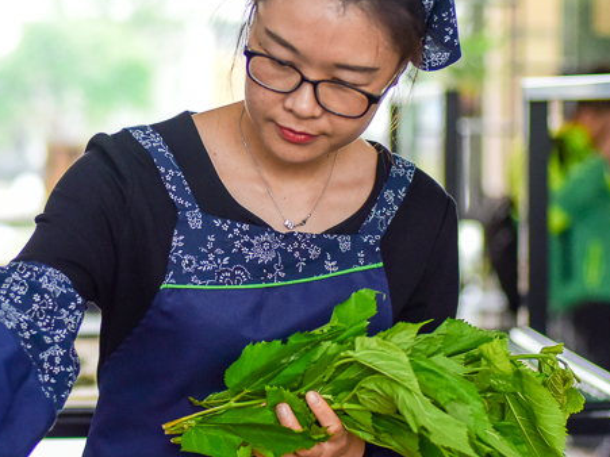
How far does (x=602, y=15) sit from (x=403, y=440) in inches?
194

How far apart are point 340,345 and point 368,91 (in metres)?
0.32

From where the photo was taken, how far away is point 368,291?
1.37m

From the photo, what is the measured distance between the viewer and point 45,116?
5.91 meters

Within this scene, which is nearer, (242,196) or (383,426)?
(383,426)

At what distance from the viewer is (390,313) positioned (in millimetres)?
1636

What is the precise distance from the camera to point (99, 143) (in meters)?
1.56

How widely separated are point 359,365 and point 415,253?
39 centimetres

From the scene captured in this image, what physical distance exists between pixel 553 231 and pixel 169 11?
237 centimetres

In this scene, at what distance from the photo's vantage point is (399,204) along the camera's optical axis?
168 centimetres

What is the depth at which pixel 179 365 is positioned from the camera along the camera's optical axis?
1543 mm

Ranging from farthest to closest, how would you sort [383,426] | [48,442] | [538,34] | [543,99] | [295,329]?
[538,34], [48,442], [543,99], [295,329], [383,426]

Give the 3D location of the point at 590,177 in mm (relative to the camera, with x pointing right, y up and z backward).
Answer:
(926, 163, -4209)

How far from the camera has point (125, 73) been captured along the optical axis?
592cm

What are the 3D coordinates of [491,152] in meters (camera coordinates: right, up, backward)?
(0.89, 0.36, -6.14)

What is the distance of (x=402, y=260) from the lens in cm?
166

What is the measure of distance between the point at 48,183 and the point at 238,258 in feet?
14.4

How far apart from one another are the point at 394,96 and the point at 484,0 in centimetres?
425

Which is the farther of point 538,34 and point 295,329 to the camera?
point 538,34

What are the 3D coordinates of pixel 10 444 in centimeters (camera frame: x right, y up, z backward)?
(-28, -21, -120)

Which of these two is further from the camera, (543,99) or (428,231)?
(543,99)

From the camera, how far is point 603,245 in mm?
4288

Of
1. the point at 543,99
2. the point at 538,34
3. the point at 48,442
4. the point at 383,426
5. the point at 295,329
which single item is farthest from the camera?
the point at 538,34
